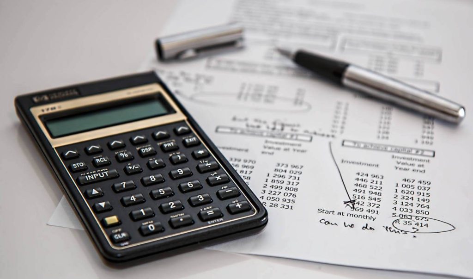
depth diff the pen cap at 200,42 - the calculator key at 97,176: 129 mm.
nearest pick (the calculator keypad, the silver pen): The calculator keypad.
distant one of the black calculator at 138,166, the black pen grip: The black pen grip.
point 9,28 vs point 182,139 closest: Point 182,139.
